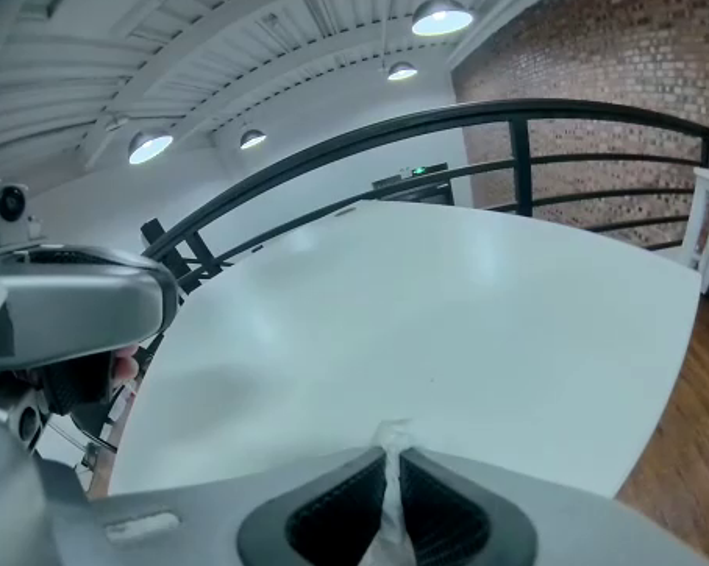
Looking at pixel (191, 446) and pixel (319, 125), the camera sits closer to pixel (191, 446).
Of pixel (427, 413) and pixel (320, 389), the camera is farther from pixel (320, 389).
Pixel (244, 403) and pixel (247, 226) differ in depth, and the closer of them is pixel (244, 403).
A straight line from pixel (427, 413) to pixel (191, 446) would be 20.0 centimetres long.
